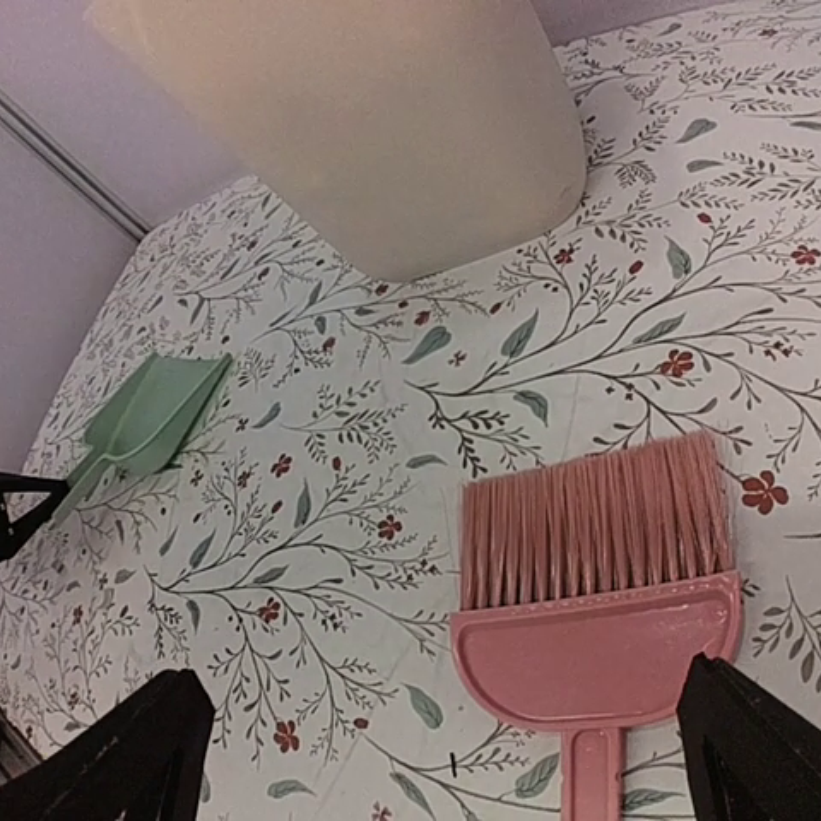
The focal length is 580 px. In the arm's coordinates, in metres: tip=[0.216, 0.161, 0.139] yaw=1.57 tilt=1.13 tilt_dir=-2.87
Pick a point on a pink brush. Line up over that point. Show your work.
Pink brush: at (599, 582)
Where the gripper would land: (616, 725)
Offset right in the image ≈ -0.001 m
Offset up in the image ≈ 0.057 m
Image right, in the arm's axes = (cos(yaw), sin(yaw)) = (cos(1.57), sin(1.57)) = (0.001, 1.000)
Image up, in the arm's axes = (-sin(yaw), cos(yaw)) = (-1.000, 0.001)
Move = offset right · image right + offset up · image up = -0.001 · (0.001, 1.000) + 0.057 · (-1.000, 0.001) = (-0.057, -0.001) m
New position = tip + move = (0.216, 0.161) + (-0.057, -0.001) = (0.159, 0.160) m
Distance to move = √((-0.057)² + (-0.001)²) = 0.057 m
Lined up to begin with (within 0.02 m)? 0.057 ≥ 0.02, so no
